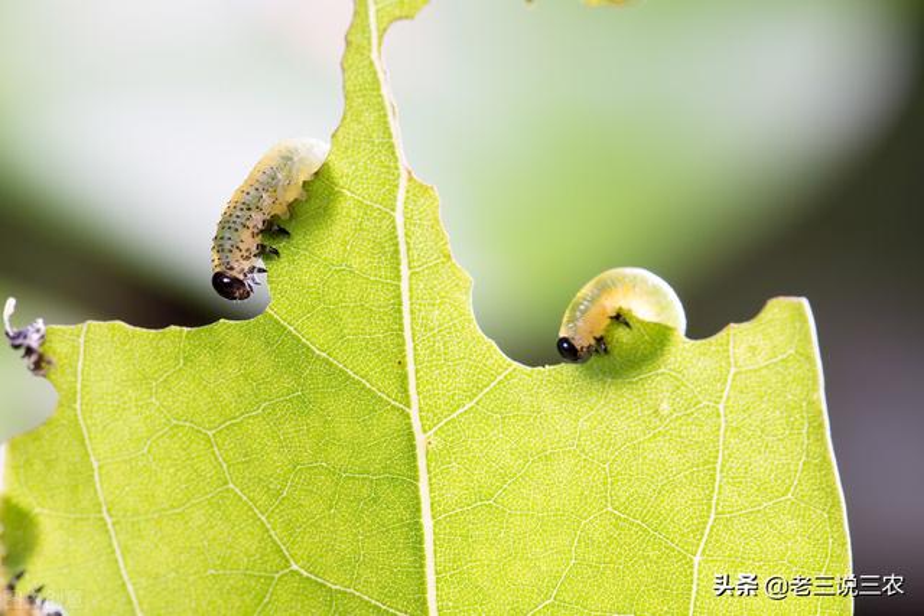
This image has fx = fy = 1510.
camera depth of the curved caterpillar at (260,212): 0.106 m
